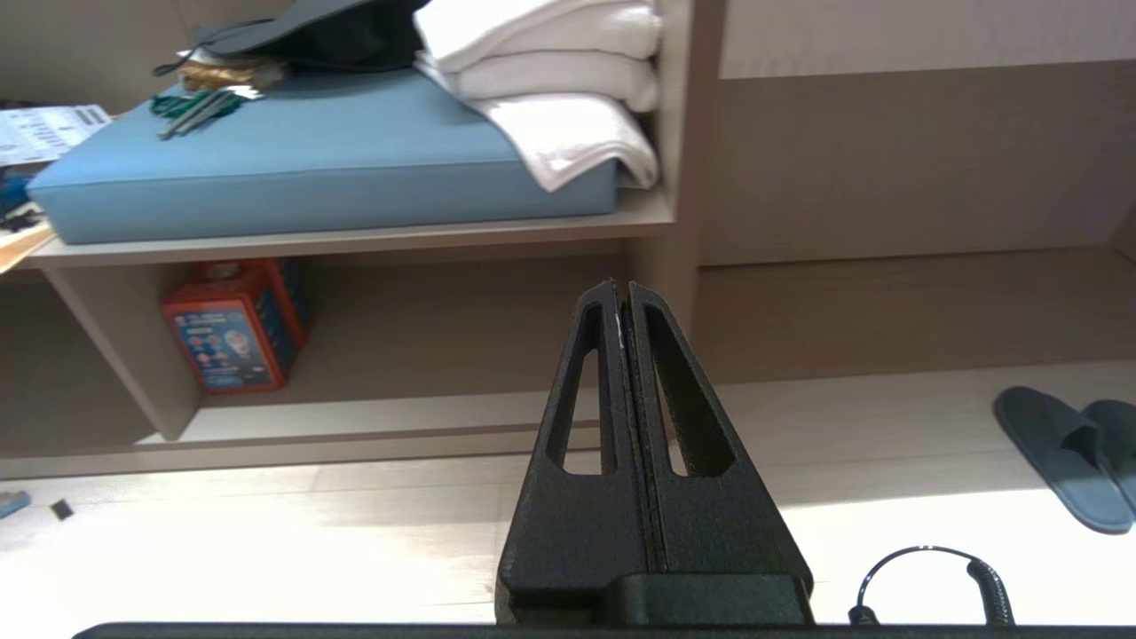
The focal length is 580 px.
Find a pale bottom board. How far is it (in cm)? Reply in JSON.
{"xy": [337, 542], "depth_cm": 85.6}
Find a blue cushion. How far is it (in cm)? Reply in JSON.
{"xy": [357, 152], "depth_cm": 69.8}
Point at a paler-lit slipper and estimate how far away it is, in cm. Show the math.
Pixel: (1059, 437)
Opposite edges: (1044, 478), (1102, 431)
Size in pixels = √((1102 - 1044)² + (478 - 431)²) = 75 px
Actual size ≈ 11.1 cm
Distance from the camera = focal length · actual size / size in pixels = 580 · 11.1 / 75 = 85.8 cm
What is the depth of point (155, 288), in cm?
88.2
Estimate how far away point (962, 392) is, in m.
1.039
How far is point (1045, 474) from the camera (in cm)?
89.7
